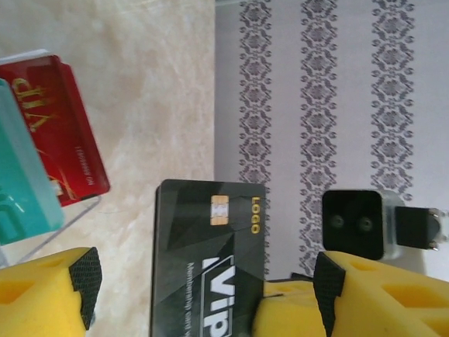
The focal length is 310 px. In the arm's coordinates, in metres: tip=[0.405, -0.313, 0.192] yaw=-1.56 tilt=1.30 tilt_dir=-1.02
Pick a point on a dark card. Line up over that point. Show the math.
Dark card: pixel (207, 278)
Spot straight below the gripper: (164, 260)
Offset right in the picture ≈ 0.016 m
Offset up in the picture ≈ -0.010 m
Picture right, in the arm's axes = (cos(yaw), sin(yaw)) = (cos(-1.56), sin(-1.56)) = (0.011, -1.000)
Picture up, in the arm's axes = (-sin(yaw), cos(yaw)) = (1.000, 0.011)
Move = offset right * picture right + offset up * picture up = 0.016 * (0.011, -1.000) + (-0.010) * (1.000, 0.011) = (-0.010, -0.016) m
New position = tip + move = (0.405, -0.313) + (-0.010, -0.016) = (0.395, -0.329) m
Length of the move = sqrt((-0.010)^2 + (-0.016)^2) = 0.019 m
Already lined up (within 0.02 m)? 0.019 < 0.02, so yes
